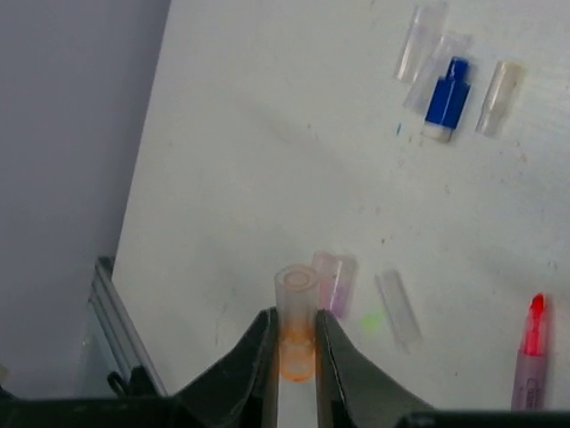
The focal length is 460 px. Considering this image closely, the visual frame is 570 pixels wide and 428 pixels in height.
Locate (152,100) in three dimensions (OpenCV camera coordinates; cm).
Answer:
(-15.3, -13.1, 54.5)

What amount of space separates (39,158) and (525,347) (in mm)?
546

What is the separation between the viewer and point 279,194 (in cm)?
34.4

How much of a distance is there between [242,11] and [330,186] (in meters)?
0.189

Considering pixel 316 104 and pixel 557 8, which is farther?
pixel 316 104

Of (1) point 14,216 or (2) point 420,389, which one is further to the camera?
(1) point 14,216

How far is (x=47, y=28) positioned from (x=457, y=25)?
435mm

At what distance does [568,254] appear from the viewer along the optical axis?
7.33 inches

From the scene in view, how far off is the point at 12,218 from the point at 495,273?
0.559 metres

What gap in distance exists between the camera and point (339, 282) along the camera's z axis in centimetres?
29.0

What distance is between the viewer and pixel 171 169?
1.628ft

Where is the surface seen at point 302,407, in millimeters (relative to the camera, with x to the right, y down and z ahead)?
(12, 134, 314)

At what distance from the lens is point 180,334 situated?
466 millimetres

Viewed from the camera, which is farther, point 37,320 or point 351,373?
point 37,320

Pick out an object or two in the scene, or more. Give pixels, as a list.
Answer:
- clear-orange cap (295,298)

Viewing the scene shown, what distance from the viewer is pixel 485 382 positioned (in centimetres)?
21.1

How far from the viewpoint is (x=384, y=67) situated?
0.883 ft

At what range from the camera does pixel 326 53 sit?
1.014 feet
